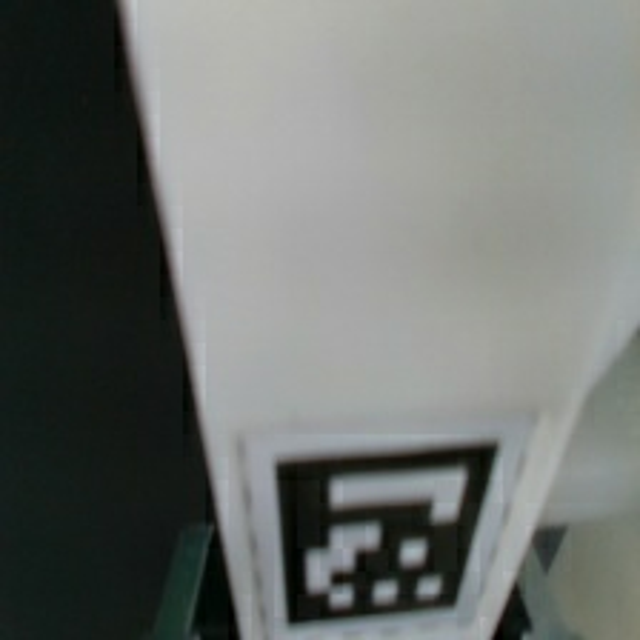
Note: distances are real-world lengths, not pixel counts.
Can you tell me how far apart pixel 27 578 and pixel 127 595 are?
35 mm

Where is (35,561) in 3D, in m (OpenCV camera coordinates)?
(-0.108, 0.052, 0.169)

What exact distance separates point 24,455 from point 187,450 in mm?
61

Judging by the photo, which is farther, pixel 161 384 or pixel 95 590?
pixel 161 384

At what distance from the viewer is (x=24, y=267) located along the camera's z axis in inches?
7.56

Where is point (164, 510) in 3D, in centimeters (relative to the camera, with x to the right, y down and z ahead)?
(-6.7, 4.6, 18.9)

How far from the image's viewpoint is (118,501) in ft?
0.604

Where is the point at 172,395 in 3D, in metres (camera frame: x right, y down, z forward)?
(-0.067, 0.020, 0.201)

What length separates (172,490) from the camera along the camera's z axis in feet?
0.629

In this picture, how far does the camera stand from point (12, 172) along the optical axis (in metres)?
0.197

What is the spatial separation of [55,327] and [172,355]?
47 millimetres

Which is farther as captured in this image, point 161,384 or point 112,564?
point 161,384

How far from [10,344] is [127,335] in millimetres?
44

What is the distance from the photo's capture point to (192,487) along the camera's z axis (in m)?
0.195

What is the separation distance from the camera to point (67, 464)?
0.593 ft

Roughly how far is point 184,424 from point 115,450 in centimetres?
2.8

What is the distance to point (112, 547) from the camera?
179 mm

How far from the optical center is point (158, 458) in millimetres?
193

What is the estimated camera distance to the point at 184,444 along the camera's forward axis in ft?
0.649

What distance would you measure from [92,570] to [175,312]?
68mm

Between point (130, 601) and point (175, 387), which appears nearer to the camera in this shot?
point (130, 601)
